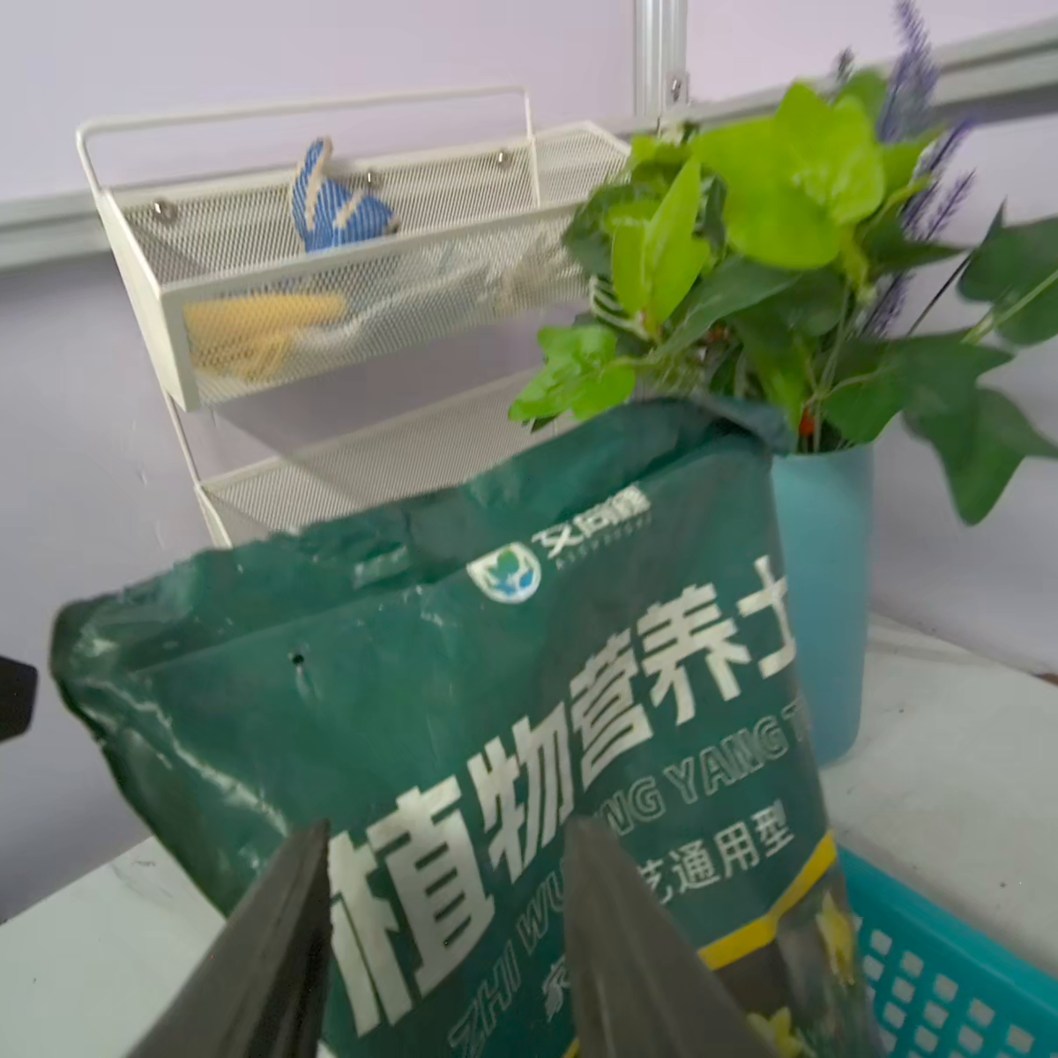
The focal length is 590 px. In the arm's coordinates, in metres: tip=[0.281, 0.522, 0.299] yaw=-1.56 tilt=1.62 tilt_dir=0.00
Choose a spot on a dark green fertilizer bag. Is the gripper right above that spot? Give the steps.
Dark green fertilizer bag: pixel (500, 655)
Spot straight below the gripper: (480, 1037)
Offset right in the image ≈ 0.012 m
Offset up in the image ≈ 0.044 m
Image right, in the arm's axes = (cos(yaw), sin(yaw)) = (cos(-1.56), sin(-1.56)) = (0.011, -1.000)
Image up, in the arm's axes = (-sin(yaw), cos(yaw)) = (1.000, 0.011)
Move = offset right × image right + offset up × image up = 0.012 × (0.011, -1.000) + 0.044 × (1.000, 0.011) = (0.044, -0.012) m
Goal = tip + move = (0.281, 0.522) + (0.044, -0.012) = (0.325, 0.510) m
Distance to move = √(0.044² + (-0.012)²) = 0.046 m
Lined up (within 0.02 m)? 0.046 ≥ 0.02, so no
